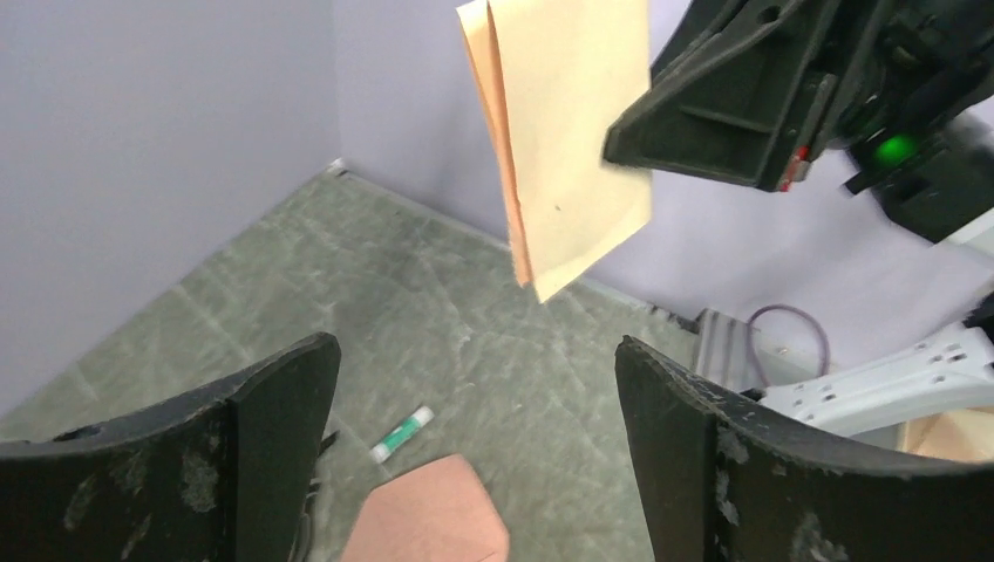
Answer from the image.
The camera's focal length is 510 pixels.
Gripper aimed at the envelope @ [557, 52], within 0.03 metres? no
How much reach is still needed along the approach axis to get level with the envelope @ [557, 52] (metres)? 0.070
